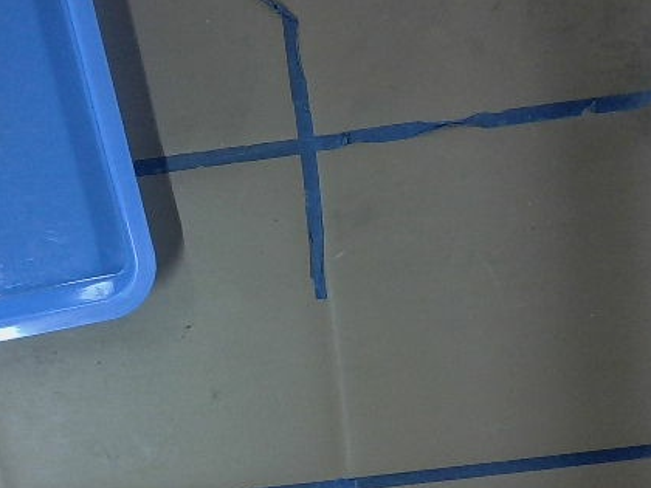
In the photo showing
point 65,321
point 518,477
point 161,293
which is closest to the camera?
point 65,321

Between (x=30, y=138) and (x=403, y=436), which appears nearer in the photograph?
(x=30, y=138)

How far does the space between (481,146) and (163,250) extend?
215mm

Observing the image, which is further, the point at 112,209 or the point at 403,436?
the point at 403,436

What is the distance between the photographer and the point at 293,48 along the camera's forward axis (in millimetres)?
452

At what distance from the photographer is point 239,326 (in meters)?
0.479

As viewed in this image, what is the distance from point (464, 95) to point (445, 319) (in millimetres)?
146

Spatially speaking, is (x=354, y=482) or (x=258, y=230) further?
(x=354, y=482)

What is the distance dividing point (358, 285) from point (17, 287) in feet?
0.747

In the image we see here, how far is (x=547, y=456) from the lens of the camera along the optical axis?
0.505 metres

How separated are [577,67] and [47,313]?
36.7 centimetres

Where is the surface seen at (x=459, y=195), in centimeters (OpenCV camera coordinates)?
(8.6, -3.1, 47.2)

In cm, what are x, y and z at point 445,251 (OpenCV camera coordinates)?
(7.9, 0.5, 47.8)

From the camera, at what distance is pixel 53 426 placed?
0.484m

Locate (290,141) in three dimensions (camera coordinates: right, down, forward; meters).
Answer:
(-0.022, -0.065, 0.461)

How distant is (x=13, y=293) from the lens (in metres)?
0.467

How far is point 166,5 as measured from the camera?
0.444m

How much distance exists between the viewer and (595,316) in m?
0.490

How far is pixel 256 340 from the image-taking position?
481 millimetres

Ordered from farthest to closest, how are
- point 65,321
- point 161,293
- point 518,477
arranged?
point 518,477, point 161,293, point 65,321

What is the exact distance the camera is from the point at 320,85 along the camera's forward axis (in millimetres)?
456

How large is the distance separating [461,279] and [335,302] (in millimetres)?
84

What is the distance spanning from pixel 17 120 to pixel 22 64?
0.113 feet
